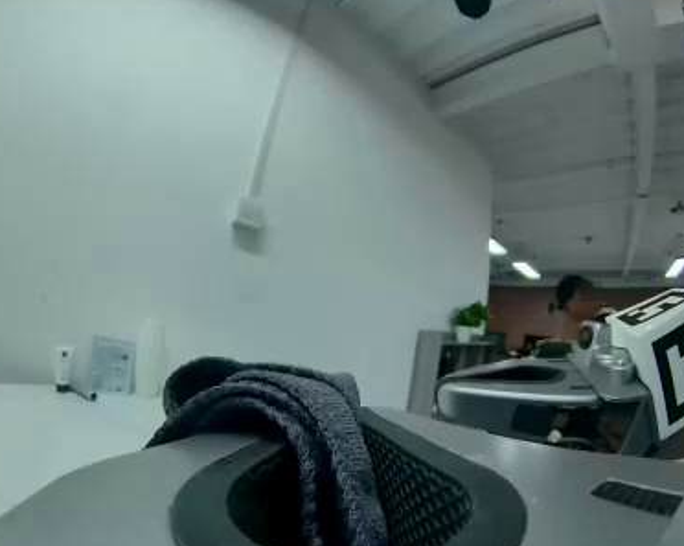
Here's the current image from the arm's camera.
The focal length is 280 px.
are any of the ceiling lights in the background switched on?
yes, a few are lit
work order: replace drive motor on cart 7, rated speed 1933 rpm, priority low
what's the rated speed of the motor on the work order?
the motor's rated speed is 1933 rpm.
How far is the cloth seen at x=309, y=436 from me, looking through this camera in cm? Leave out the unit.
8.1
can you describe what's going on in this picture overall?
it's an indoor workspace with a big white wall and a high white ceiling with beams. a dark towel is draped over a mesh-lined opening in a grey surface up front, with a few small items on a white surface to the left. further back on the right there's some grey equipment, a white block with black markings and a bit of greenery.
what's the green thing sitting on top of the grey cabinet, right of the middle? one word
plant
